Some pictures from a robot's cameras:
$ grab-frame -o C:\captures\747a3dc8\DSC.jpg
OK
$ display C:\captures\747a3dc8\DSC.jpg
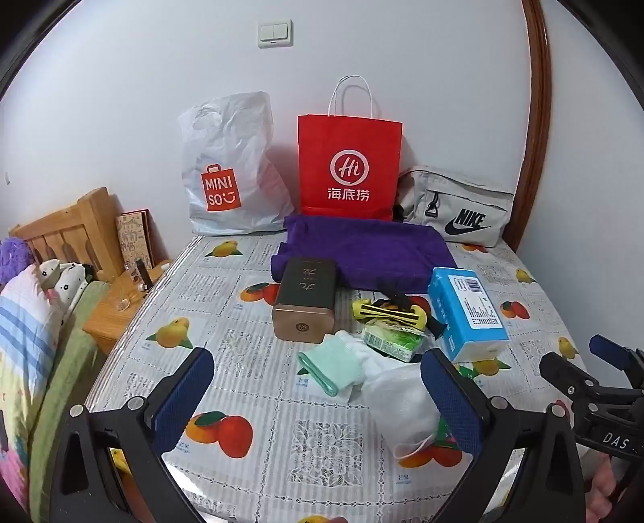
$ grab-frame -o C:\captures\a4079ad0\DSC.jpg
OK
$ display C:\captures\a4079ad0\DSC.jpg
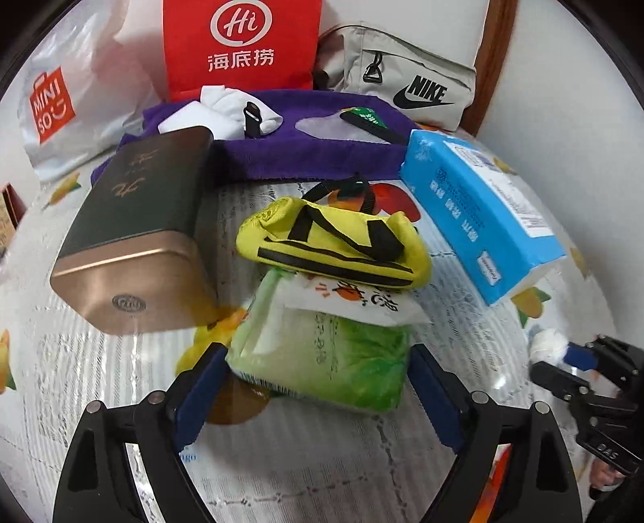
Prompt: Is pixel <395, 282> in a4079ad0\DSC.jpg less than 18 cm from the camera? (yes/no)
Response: yes

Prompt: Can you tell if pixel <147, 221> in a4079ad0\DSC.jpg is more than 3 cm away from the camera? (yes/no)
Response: yes

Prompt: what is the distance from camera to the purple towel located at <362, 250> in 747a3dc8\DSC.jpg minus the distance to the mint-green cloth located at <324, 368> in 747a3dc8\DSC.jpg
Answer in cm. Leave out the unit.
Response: 25.4

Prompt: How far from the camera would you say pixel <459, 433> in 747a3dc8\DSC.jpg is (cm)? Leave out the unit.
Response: 6.4

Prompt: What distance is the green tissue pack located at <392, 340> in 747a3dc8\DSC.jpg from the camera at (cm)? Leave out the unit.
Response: 28.7

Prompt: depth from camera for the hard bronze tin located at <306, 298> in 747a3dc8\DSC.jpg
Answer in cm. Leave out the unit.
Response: 32.1

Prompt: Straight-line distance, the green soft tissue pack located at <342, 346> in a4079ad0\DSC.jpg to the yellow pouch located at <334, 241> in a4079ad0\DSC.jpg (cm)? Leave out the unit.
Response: 6.5

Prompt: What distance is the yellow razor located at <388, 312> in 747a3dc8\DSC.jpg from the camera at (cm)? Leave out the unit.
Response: 31.3

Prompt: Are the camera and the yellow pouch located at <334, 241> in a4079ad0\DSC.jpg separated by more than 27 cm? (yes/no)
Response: no

